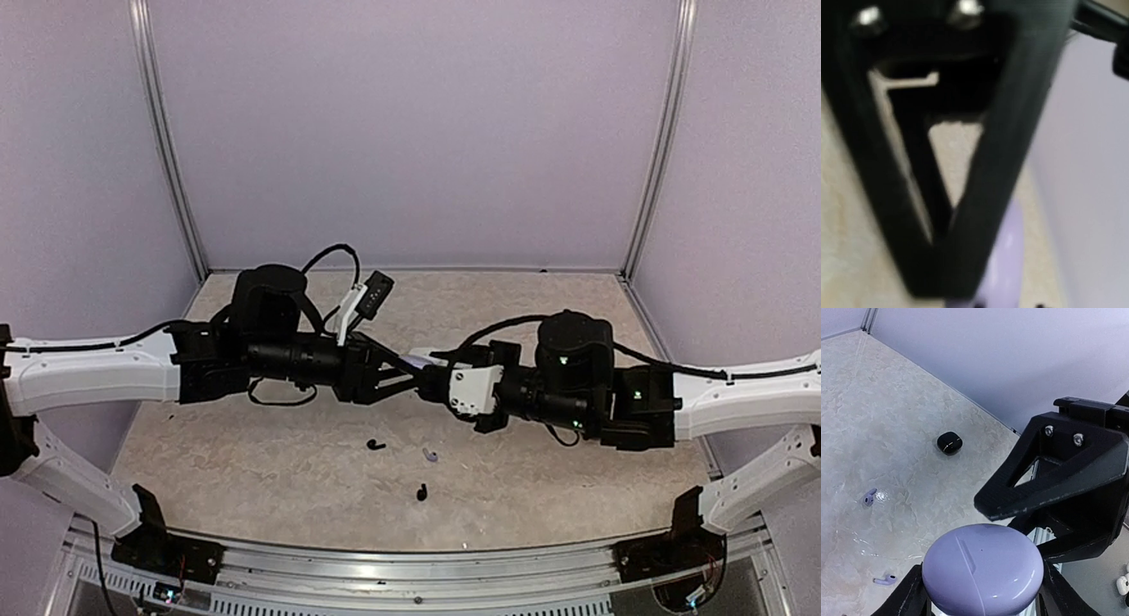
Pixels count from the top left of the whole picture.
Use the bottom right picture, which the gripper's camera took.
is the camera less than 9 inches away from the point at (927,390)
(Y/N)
N
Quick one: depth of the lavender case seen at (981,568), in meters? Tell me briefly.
The lavender case seen at (981,568) appears at a camera distance of 0.075 meters.
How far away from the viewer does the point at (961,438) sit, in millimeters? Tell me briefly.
The estimated depth of the point at (961,438) from the camera is 524 millimeters.
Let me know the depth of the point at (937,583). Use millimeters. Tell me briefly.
In this image, the depth of the point at (937,583) is roughly 72 millimeters.
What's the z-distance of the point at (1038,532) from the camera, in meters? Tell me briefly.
Along the camera's viewing axis, the point at (1038,532) is 0.455 meters out.
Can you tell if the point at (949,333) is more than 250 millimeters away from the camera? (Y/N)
Y
